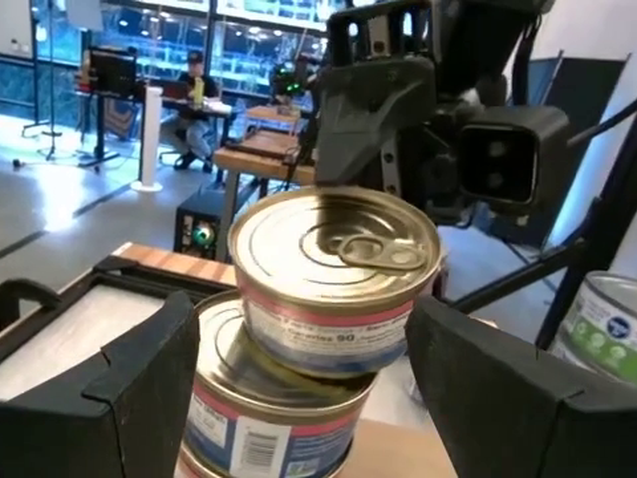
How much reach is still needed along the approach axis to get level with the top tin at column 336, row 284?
3.2 centimetres.
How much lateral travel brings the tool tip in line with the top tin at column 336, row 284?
1.4 centimetres to the right.
